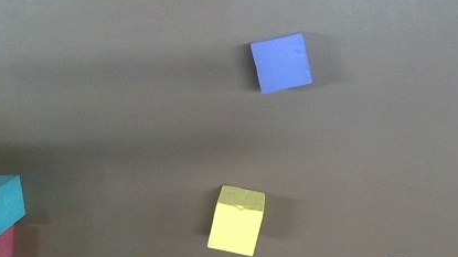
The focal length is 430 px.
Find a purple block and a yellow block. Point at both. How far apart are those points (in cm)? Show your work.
Purple block: at (281, 62), depth: about 48.3 cm
Yellow block: at (240, 205), depth: about 52.7 cm
Offset in the image plane: about 17.9 cm
Depth offset = 52.7 - 48.3 = 4.4 cm
Distance = sqrt(offset in the image plane^2 + depth offset^2) = sqrt(17.9^2 + 4.4^2) = 18.4 cm
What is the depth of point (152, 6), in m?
0.524
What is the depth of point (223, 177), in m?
0.574
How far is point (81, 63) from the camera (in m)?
0.539
